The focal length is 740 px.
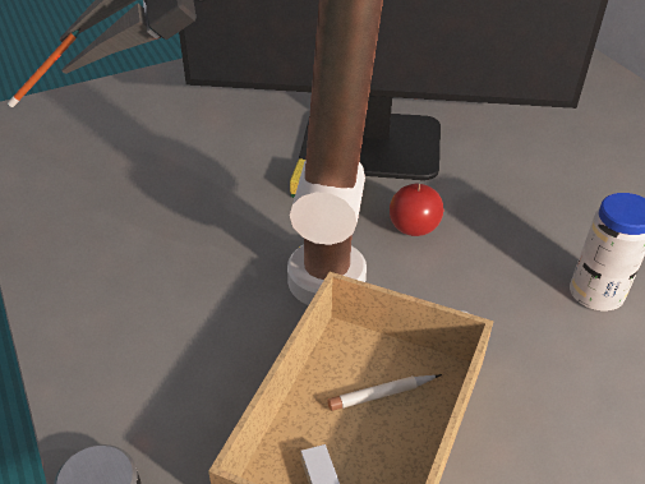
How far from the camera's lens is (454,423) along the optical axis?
73.7cm

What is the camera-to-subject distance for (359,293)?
0.89 m

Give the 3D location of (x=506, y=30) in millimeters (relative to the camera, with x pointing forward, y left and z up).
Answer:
(1065, -254, 293)

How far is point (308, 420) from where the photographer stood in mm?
821

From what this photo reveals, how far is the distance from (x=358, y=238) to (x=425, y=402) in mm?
293

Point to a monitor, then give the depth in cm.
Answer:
[438,24], 107.1 cm

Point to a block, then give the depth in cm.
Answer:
(319,473), 75.0 cm

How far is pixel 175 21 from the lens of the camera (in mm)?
728

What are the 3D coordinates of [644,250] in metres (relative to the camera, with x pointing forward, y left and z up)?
(0.889, -0.376, -0.012)

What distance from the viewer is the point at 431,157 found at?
3.876 feet

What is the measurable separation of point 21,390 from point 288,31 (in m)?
1.01

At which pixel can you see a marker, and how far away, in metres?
(378, 391), 0.836 metres

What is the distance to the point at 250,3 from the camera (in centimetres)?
108.1

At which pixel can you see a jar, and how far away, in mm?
[613, 250], 884 mm

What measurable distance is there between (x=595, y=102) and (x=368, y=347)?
691mm

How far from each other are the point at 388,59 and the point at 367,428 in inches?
22.19

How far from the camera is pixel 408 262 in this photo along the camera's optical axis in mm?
1019

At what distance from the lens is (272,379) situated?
77.9cm
